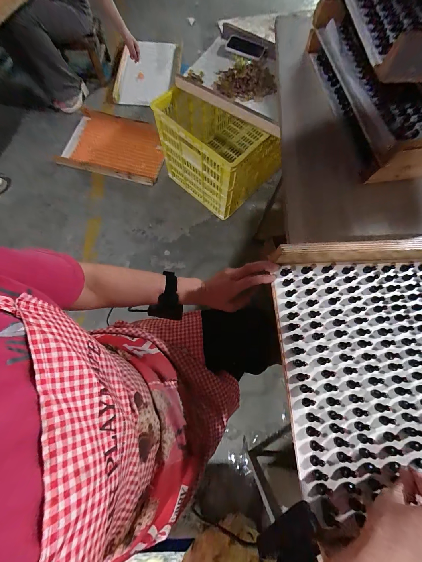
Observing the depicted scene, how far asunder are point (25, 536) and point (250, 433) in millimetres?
961

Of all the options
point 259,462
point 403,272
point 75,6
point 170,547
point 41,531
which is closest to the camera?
point 41,531

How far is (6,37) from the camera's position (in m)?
0.995

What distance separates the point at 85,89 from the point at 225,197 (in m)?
1.036

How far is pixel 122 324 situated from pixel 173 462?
27.3 centimetres

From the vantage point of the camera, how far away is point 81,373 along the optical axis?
0.725 feet

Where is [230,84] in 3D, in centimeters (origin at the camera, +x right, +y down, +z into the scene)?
(7.7, -77.8, 89.9)

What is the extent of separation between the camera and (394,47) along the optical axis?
309mm

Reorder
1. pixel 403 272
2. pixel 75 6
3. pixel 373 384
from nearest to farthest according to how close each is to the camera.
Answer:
pixel 373 384, pixel 403 272, pixel 75 6

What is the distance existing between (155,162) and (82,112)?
0.482 m

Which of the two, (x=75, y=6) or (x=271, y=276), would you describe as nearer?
(x=271, y=276)

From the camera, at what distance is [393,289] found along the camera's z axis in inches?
14.41

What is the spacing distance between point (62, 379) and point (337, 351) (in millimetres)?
350

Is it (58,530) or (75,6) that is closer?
(58,530)

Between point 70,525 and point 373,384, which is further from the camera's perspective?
point 373,384

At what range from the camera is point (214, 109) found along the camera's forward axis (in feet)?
3.630

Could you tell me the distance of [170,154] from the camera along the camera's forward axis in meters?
1.049

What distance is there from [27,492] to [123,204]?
3.859ft

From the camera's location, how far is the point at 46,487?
0.504ft

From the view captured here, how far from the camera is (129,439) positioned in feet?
0.828

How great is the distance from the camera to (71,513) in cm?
15.9

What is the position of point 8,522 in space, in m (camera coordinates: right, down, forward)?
(-0.118, 0.141, 0.132)

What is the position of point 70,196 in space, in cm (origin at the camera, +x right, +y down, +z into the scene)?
(-70.6, -42.4, 113.6)
